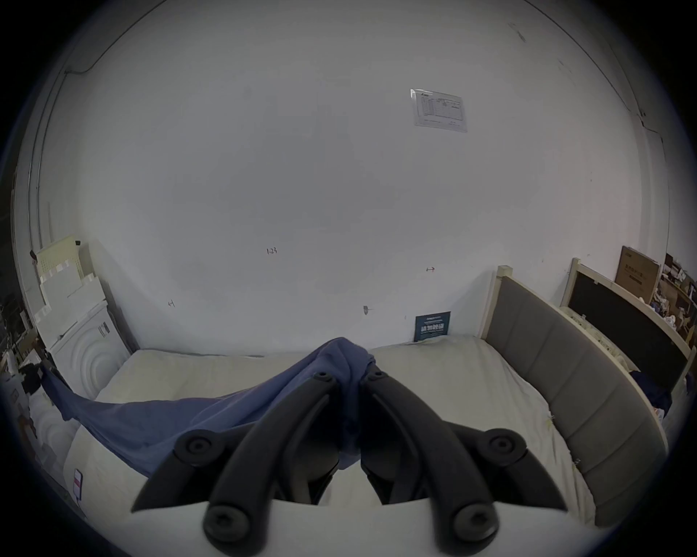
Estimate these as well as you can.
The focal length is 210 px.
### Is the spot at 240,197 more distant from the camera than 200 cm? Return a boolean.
false

